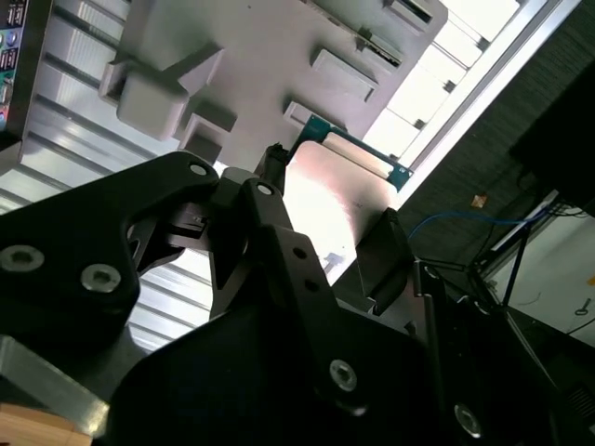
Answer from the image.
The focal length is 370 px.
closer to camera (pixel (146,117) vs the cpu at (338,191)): the cpu at (338,191)
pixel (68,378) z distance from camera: 5.7 cm
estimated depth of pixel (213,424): 5.5 cm
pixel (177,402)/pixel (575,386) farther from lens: pixel (575,386)
